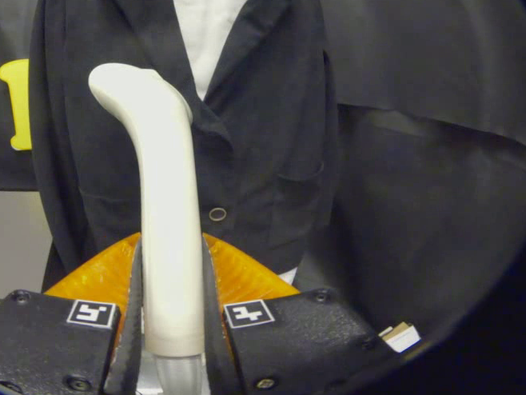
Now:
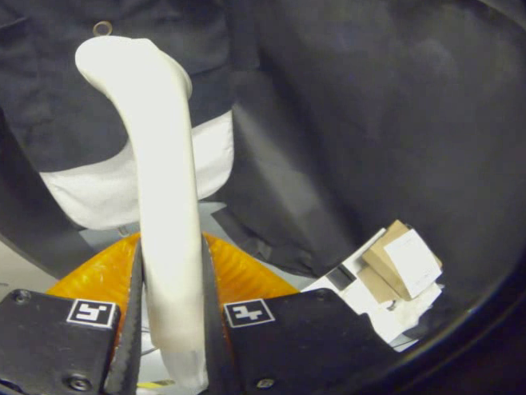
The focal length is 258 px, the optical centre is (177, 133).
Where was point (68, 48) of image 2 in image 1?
hidden
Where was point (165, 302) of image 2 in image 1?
moved
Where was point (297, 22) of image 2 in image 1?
[368, 167]
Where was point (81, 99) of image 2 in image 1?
hidden
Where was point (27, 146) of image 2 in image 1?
hidden
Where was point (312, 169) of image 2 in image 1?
[346, 288]
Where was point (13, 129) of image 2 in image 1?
hidden
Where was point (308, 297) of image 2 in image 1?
on the gripper
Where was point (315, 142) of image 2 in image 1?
[354, 268]
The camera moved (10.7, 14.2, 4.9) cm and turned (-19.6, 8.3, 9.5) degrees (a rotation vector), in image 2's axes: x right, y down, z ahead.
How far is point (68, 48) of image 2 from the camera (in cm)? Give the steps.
Match in image 1: hidden, so can't triangulate
Estimated depth ≈ 28.2 cm
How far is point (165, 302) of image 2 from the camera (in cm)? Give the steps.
Match in image 1: it moved, so can't triangulate
Estimated depth ≈ 9.6 cm
